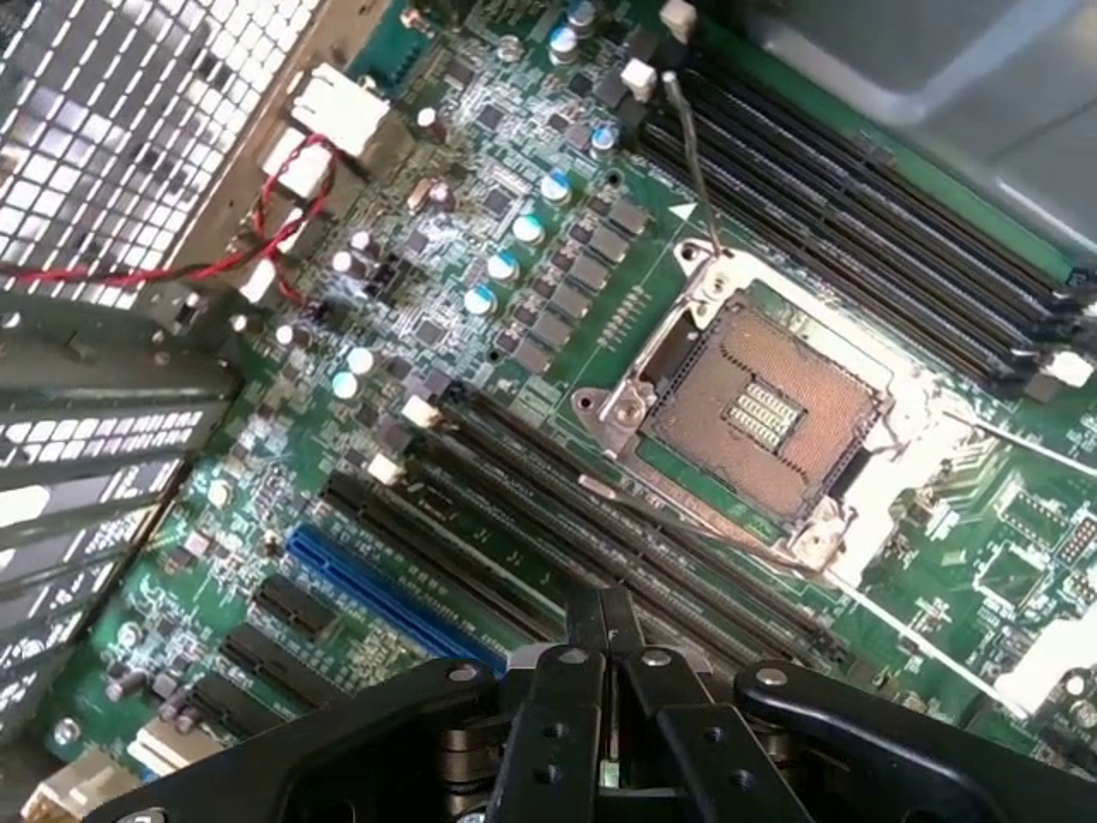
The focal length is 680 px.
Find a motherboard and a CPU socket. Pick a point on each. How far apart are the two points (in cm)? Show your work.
Motherboard: pixel (515, 259), depth ≈ 20.9 cm
CPU socket: pixel (765, 408), depth ≈ 20.9 cm
Offset in the image plane ≈ 9.0 cm
Depth offset = 20.9 - 20.9 = 0.0 cm
Total distance = sqrt(offset in the image plane^2 + depth offset^2) = sqrt(9.0^2 + 0.0^2) = 9.0 cm
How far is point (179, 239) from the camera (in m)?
0.182
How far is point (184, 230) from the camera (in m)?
0.182
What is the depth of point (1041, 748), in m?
0.209
